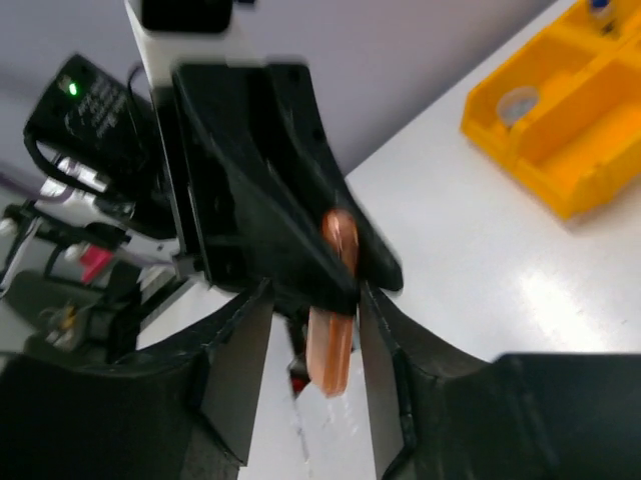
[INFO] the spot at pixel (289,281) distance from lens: 15.5 cm
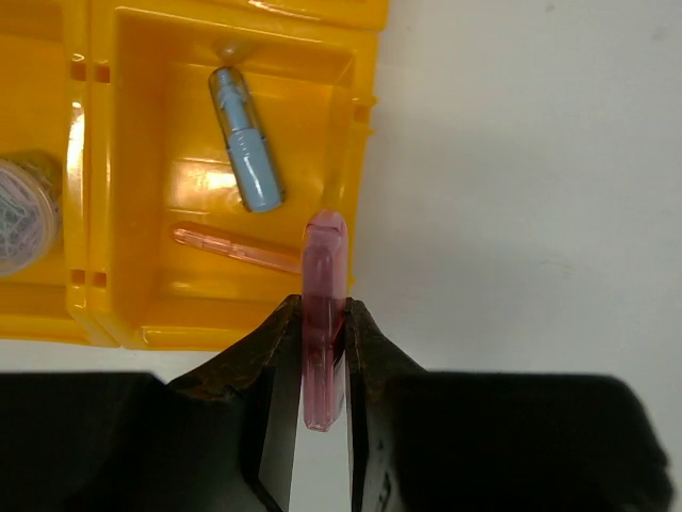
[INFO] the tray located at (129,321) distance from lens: 21.6 cm
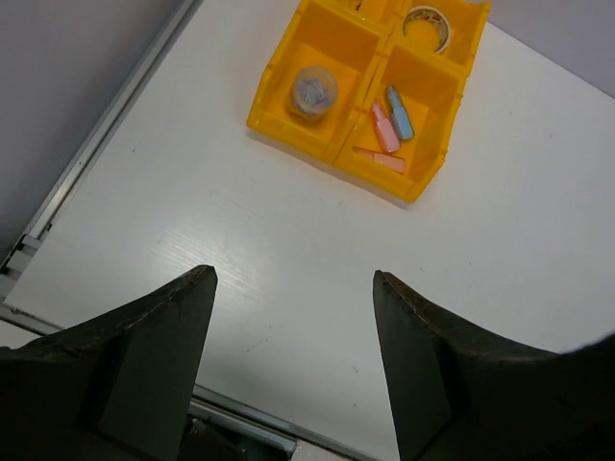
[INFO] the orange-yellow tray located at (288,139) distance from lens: 47.3 cm
